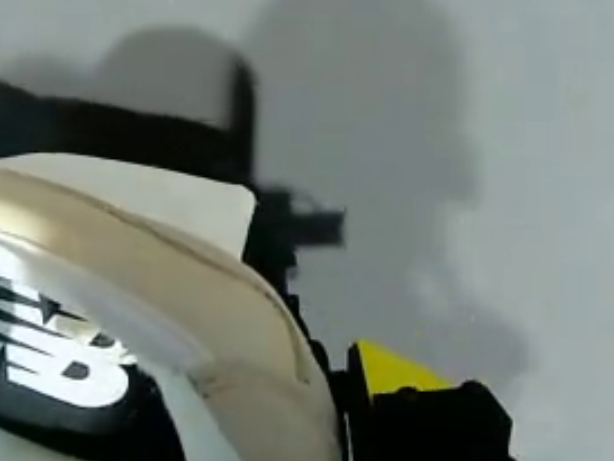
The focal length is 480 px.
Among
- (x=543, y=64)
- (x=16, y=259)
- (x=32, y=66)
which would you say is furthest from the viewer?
(x=543, y=64)

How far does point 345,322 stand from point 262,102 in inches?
4.44

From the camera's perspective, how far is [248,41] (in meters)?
0.193

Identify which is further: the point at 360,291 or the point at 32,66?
the point at 360,291

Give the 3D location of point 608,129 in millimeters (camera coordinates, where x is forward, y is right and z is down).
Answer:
(229, 172, -53)

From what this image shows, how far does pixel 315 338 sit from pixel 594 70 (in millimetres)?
208

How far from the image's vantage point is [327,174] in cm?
21.3

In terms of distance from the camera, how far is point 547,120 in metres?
0.222

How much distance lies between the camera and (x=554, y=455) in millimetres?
289

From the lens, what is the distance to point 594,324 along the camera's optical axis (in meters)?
0.262

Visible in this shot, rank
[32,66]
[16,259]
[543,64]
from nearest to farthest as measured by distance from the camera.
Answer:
[16,259], [32,66], [543,64]

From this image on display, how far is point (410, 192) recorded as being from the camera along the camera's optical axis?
22.1 centimetres

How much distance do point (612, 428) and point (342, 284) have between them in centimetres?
26.5

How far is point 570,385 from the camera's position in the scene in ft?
0.891

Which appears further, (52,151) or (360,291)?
(360,291)

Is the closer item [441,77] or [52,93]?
[52,93]

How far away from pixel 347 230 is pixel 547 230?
0.373 feet

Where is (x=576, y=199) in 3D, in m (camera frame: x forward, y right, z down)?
(0.236, 0.150, -0.014)

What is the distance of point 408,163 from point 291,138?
56mm

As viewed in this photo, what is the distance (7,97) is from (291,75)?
133mm

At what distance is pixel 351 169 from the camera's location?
21.4 centimetres

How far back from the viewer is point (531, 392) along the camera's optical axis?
0.875ft

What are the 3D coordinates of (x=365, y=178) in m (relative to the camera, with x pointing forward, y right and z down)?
(0.216, 0.027, -0.024)
